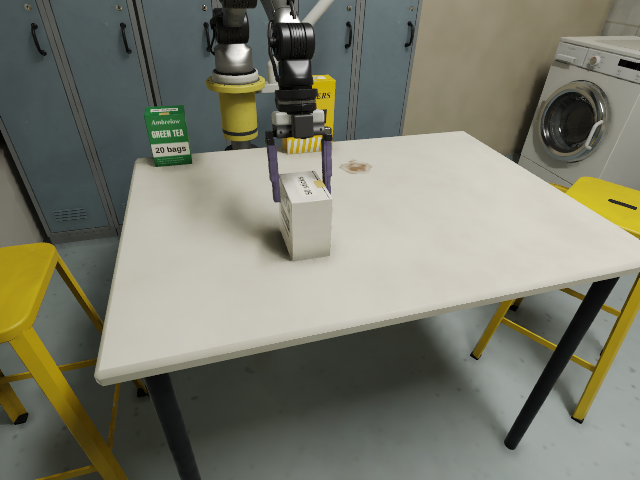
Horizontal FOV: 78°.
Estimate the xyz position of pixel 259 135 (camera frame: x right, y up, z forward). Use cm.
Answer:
(-29.3, 50.6, 192.9)

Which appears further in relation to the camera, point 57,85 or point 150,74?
point 150,74

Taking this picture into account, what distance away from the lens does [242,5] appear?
944 mm

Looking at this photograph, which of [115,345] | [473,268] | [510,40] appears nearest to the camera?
[115,345]

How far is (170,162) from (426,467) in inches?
43.23

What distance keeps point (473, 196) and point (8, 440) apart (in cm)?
146.8

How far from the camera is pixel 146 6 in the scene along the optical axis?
1.518 meters

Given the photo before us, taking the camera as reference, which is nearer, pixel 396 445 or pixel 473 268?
pixel 473 268

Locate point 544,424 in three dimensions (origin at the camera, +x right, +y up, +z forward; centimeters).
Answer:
(71.0, -58.4, 126.0)

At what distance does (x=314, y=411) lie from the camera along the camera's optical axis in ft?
4.176

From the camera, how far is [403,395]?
1.329 m

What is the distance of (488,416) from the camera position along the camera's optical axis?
1.276 metres

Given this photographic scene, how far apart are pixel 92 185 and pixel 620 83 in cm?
265.3

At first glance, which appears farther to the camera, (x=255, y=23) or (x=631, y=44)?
(x=631, y=44)

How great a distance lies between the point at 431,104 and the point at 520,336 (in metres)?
1.655

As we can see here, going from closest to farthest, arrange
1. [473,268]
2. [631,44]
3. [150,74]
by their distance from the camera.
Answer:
[473,268]
[150,74]
[631,44]

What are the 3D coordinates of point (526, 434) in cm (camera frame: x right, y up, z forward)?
(63.8, -60.1, 123.1)

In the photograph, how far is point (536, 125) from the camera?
2584mm

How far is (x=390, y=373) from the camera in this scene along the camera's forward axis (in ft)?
4.589

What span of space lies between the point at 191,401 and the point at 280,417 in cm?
29.6

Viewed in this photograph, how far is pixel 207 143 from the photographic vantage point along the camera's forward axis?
6.165ft

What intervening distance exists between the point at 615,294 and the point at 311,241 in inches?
68.08

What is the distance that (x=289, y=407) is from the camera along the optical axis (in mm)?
1282
